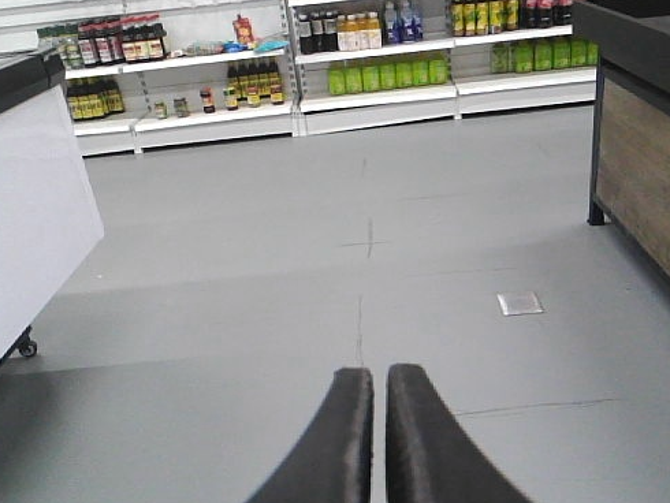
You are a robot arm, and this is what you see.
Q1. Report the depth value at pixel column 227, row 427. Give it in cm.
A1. 163.3 cm

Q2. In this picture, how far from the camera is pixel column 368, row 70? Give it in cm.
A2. 393.9 cm

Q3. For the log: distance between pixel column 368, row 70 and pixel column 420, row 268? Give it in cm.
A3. 202.8 cm

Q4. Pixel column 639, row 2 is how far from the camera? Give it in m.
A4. 2.038 m

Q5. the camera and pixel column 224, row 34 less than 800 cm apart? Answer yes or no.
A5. yes

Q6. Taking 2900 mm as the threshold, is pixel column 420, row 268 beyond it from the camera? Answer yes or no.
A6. no

